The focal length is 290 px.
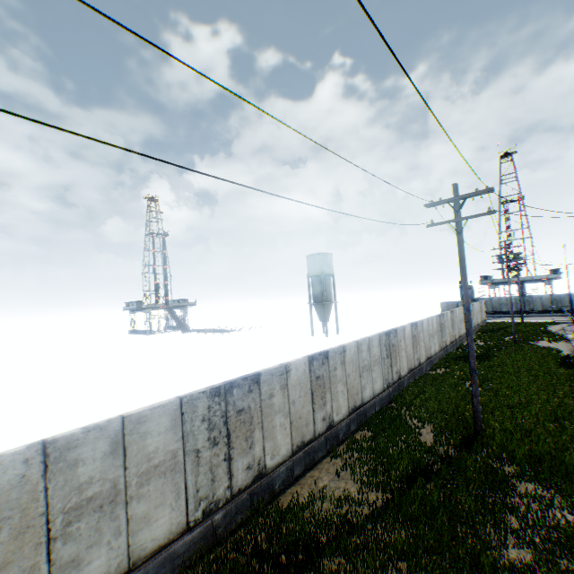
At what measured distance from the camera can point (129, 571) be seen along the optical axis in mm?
5562

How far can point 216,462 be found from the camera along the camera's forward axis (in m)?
7.18

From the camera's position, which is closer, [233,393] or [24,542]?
[24,542]

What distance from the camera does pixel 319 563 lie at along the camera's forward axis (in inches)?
230

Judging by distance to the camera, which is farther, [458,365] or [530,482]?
[458,365]

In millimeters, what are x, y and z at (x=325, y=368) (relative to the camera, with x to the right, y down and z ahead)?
(1464, 3118, 11023)

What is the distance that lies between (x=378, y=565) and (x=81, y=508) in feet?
20.1

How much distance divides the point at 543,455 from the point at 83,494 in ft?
42.1

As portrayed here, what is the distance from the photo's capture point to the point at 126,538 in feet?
18.2

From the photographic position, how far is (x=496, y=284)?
64.1 m

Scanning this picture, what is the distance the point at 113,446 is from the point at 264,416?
4.05 meters

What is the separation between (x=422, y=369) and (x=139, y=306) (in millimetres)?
66556

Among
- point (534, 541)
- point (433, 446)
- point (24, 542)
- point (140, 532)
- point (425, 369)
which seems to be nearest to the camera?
point (24, 542)

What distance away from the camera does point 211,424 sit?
7156mm

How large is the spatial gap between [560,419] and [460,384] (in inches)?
213

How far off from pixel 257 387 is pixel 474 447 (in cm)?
801

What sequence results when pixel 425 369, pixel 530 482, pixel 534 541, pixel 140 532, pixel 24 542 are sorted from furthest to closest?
1. pixel 425 369
2. pixel 530 482
3. pixel 534 541
4. pixel 140 532
5. pixel 24 542

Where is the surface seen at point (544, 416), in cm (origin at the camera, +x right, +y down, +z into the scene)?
(1089, 548, 1212)

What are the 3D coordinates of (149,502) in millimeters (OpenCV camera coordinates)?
(-2846, 4459, 5934)

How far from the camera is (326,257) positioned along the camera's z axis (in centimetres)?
4400

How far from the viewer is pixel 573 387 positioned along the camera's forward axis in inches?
598

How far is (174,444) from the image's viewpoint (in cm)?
643

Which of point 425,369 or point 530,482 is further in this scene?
point 425,369
